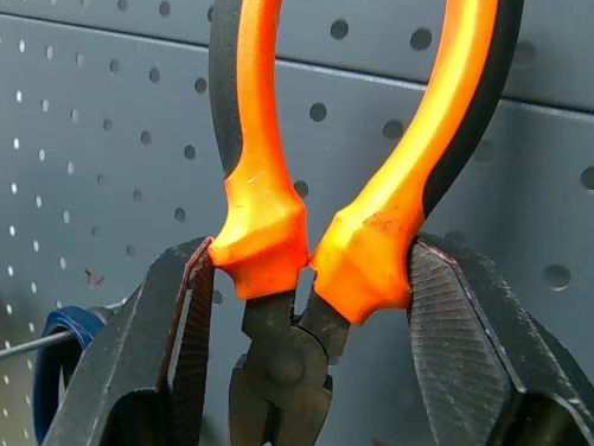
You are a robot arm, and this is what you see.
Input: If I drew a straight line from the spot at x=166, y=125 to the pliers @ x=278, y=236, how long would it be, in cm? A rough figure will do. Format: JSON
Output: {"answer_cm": 10}
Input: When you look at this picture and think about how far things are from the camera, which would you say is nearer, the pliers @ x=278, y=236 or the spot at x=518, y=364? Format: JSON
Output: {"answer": "spot at x=518, y=364"}
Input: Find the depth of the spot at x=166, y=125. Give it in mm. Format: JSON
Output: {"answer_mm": 167}
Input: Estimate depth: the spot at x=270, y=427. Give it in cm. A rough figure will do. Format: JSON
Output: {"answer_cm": 9}
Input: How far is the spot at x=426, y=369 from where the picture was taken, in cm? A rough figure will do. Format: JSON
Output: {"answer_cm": 9}
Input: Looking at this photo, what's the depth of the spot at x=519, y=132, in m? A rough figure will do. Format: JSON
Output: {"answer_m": 0.11}
